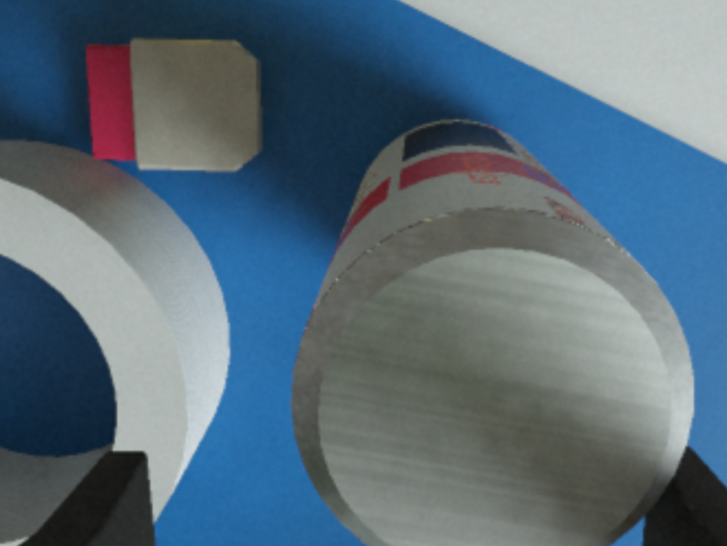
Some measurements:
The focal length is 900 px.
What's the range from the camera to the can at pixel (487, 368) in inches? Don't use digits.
four inches
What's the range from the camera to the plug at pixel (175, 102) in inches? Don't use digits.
nine inches
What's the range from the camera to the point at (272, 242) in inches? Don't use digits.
ten inches
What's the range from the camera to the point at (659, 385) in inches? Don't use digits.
four inches
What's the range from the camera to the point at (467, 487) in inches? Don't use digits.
five inches
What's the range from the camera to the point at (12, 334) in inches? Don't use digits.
ten inches
